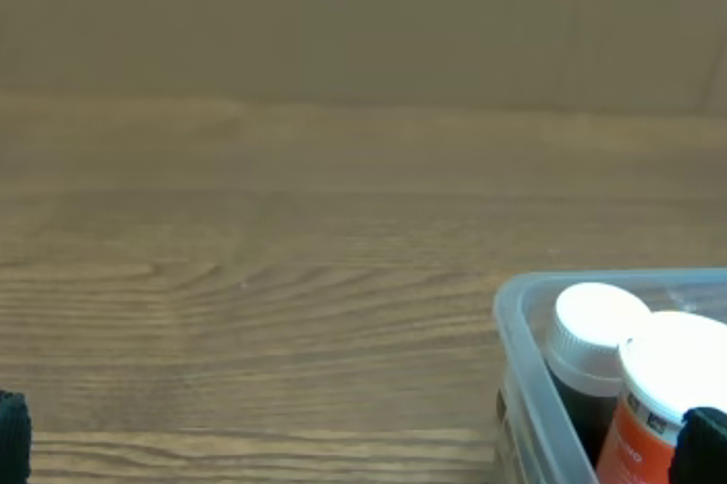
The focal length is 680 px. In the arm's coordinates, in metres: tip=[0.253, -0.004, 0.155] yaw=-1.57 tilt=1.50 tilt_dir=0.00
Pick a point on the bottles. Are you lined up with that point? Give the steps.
Bottles: pixel (696, 379)
Going straight down, the gripper lands: below the image
Gap right in the image: about 0.079 m
Gap up in the image: about 0.042 m
Image right, in the arm's axes = (cos(yaw), sin(yaw)) = (cos(-1.57), sin(-1.57)) = (0.001, -1.000)
Image up, in the arm's axes = (-sin(yaw), cos(yaw)) = (1.000, 0.001)
Move = gap right * image right + gap up * image up = 0.079 * (0.001, -1.000) + 0.042 * (1.000, 0.001) = (0.042, -0.079) m
Goal = tip + move = (0.253, -0.004) + (0.042, -0.079) = (0.295, -0.083) m
Distance to move = sqrt(0.042^2 + (-0.079)^2) = 0.089 m
Lined up (within 0.02 m)? 0.089 >= 0.02, so no
